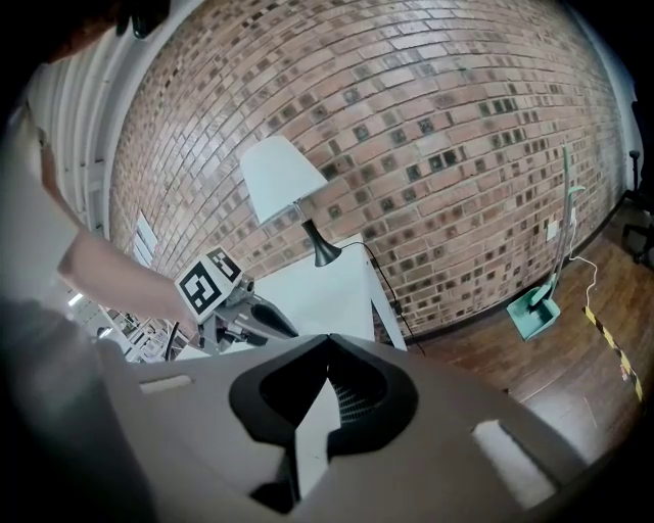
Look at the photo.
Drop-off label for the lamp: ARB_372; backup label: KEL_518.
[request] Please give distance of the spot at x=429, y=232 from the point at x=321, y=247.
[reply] 38.5 cm
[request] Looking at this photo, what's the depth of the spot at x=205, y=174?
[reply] 49.8 cm
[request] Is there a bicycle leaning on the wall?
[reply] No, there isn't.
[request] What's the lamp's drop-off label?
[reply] ARB_372
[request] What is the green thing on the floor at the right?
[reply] It's a long-handled dustpan.
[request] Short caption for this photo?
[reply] Table lamp by a brick wall
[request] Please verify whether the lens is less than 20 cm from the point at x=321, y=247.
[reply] No
